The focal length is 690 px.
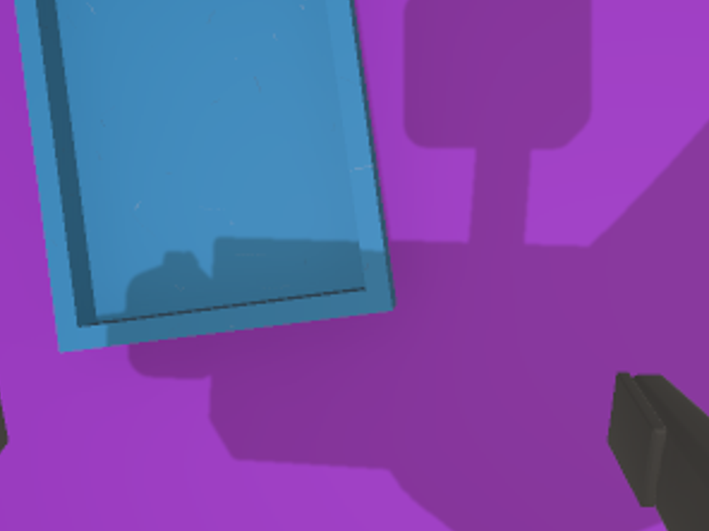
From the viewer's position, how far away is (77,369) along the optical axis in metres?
0.221

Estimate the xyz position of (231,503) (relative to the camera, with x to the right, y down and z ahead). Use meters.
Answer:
(-0.037, 0.072, 0.216)

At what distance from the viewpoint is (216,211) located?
0.682 feet

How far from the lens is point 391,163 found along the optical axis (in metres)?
0.202

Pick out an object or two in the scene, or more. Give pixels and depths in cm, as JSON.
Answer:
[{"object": "tray", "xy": [200, 111], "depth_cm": 20.6}]

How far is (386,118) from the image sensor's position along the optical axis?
20.2 cm

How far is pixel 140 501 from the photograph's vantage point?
221 mm

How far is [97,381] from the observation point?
22.0 centimetres

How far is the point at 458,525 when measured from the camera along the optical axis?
20.7 centimetres

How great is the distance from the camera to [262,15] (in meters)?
0.202
